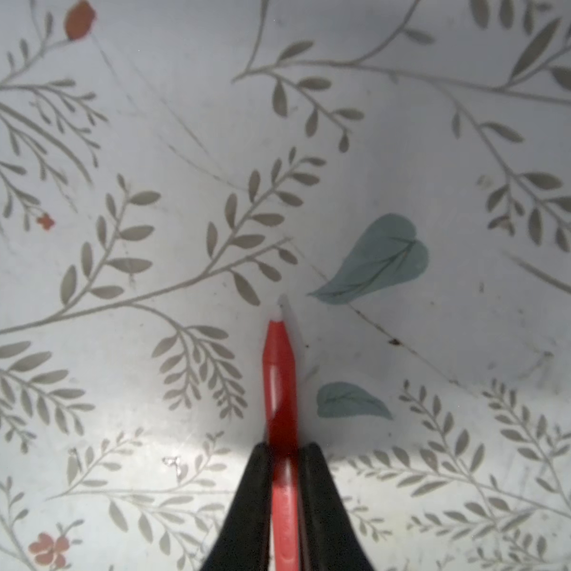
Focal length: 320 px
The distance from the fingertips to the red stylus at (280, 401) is 2.0 cm.
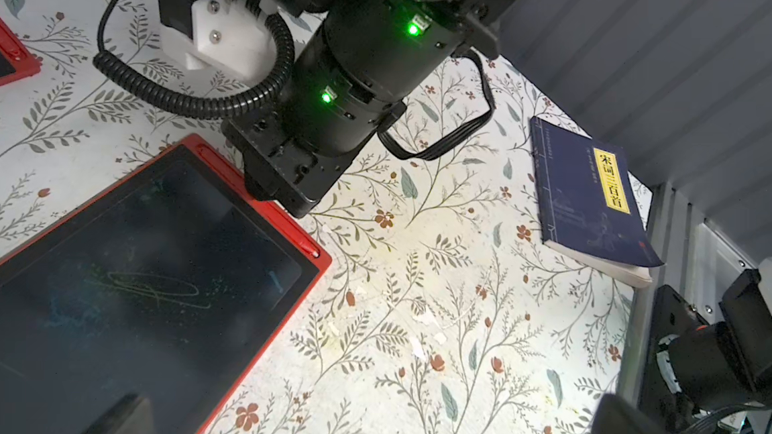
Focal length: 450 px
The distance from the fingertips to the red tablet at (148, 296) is 22.6 cm.
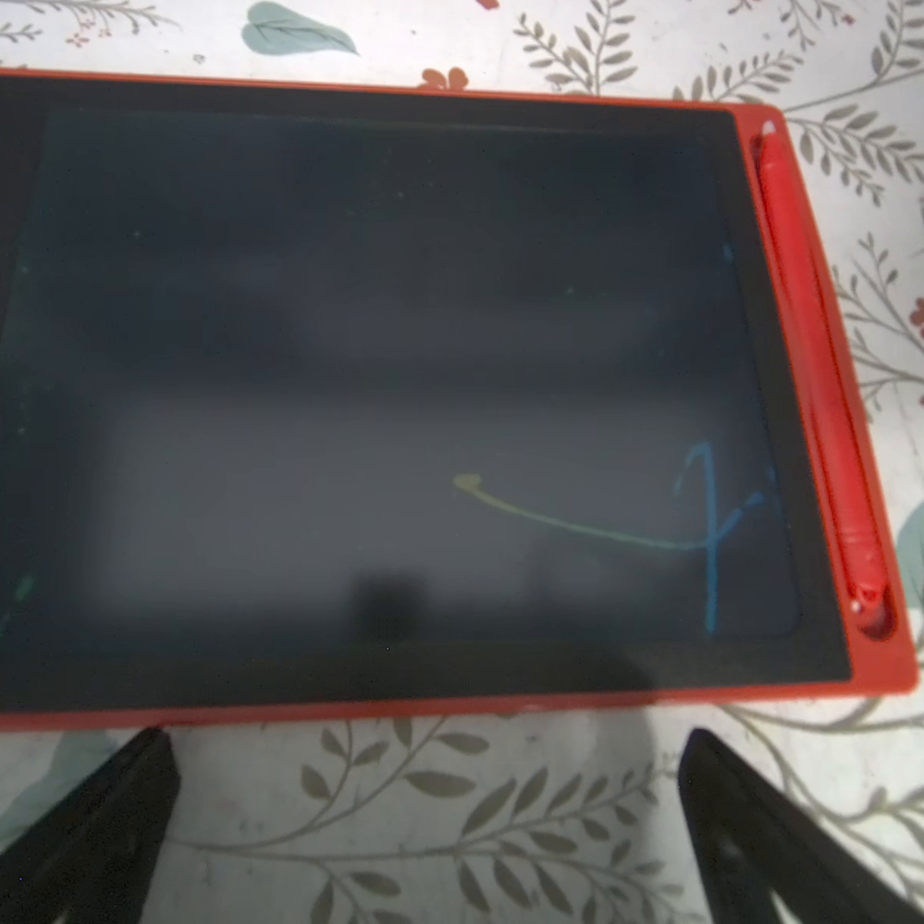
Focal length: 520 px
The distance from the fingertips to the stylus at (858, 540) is 10.4 cm.
